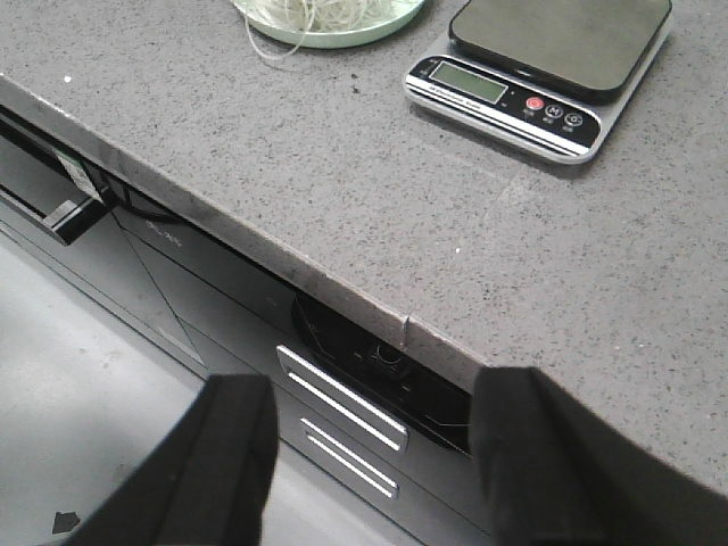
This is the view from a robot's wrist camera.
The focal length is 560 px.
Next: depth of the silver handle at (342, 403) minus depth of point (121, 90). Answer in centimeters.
~18.1cm.
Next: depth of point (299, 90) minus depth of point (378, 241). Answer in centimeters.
~8.1cm.
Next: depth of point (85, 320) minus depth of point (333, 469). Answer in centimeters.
~39.7cm.
